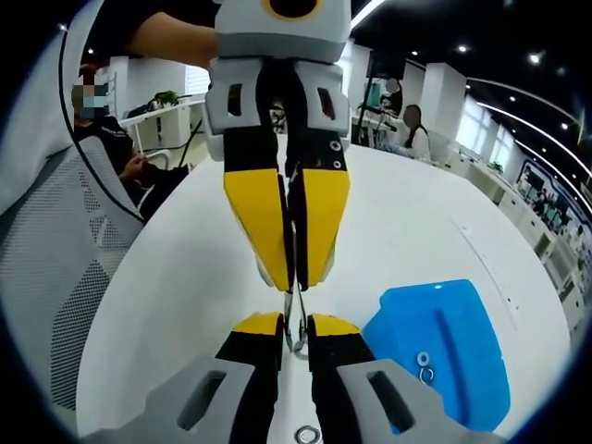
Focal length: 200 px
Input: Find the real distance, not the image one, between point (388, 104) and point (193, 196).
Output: 92.6 in
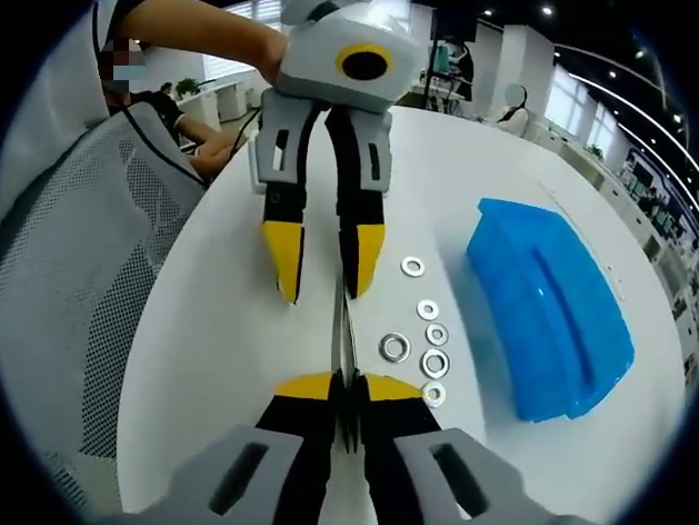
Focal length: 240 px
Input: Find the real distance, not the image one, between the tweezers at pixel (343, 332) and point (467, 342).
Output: 3.3 in
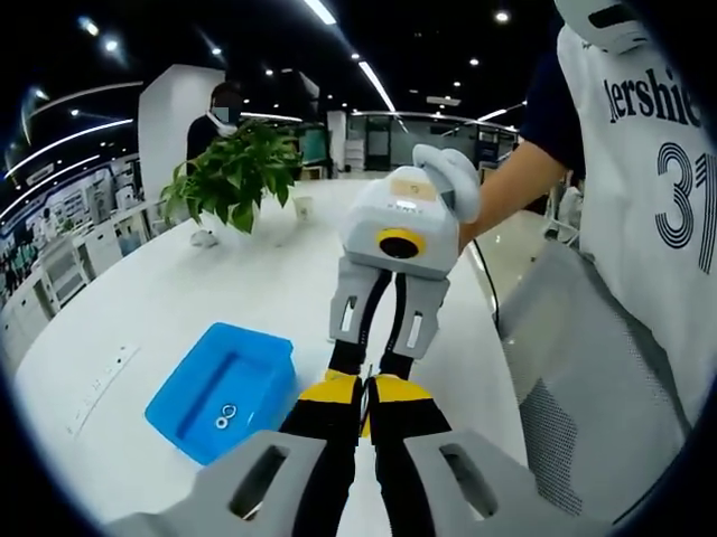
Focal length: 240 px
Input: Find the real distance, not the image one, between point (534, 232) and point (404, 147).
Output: 156.5 in
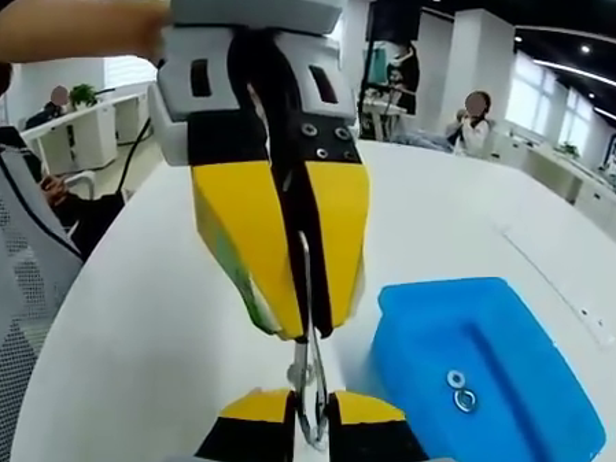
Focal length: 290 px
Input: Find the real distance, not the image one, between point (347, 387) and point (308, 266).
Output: 5.3 in
